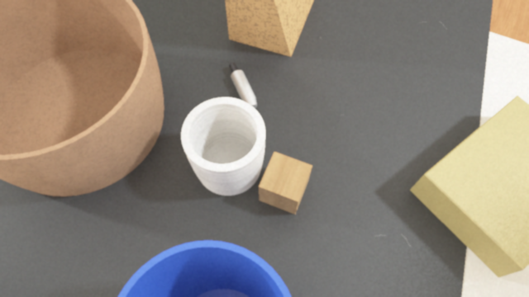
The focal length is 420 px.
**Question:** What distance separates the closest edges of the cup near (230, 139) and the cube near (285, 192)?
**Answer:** 0.2 inches

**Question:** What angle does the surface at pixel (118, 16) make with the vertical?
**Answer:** 2 deg

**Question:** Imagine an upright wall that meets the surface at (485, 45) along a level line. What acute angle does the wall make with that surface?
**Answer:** 86 deg

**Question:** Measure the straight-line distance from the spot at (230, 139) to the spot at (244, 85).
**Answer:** 1.8 inches

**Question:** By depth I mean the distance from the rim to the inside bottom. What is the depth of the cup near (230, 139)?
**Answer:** 1.9 inches

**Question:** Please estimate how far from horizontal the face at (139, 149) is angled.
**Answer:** 83 deg

